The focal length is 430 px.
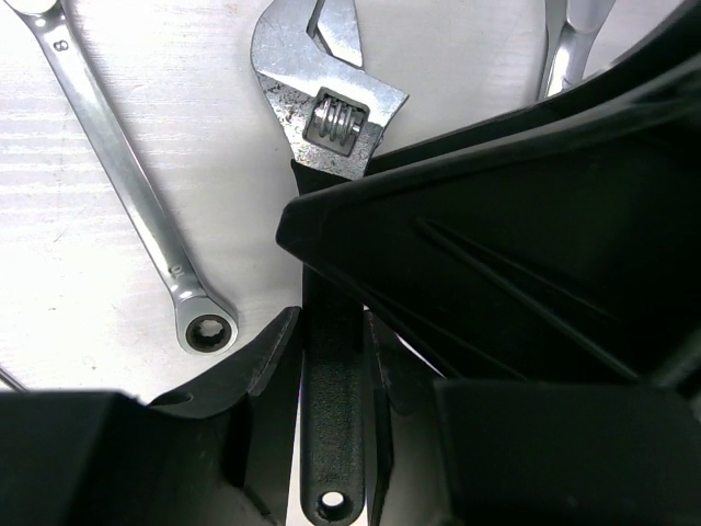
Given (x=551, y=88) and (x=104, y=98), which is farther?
(x=551, y=88)

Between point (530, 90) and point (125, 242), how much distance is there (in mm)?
163

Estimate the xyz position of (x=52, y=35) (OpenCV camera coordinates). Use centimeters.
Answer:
(-7.9, -6.3, 11.4)

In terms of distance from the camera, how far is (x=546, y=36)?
16.4cm

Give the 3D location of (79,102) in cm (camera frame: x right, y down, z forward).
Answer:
(-7.7, -4.8, 12.2)

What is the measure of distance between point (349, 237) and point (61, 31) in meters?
0.098

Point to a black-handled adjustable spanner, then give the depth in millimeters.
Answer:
(330, 110), 127 millimeters

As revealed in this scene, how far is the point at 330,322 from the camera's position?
142 mm

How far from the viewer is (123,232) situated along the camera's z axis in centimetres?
14.0

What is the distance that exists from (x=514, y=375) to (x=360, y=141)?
0.079 metres

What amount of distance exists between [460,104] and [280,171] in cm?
7.4

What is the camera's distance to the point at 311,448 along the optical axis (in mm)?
153

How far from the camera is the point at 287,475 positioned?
0.117 meters

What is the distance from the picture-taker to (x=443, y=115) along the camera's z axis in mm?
162

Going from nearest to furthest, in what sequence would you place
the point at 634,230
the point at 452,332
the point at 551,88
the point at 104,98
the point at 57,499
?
1. the point at 57,499
2. the point at 634,230
3. the point at 452,332
4. the point at 104,98
5. the point at 551,88

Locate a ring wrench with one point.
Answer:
(122, 181)

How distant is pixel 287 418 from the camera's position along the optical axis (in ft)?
0.377

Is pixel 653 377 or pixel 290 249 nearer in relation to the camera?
pixel 653 377

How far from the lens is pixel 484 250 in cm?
8.5
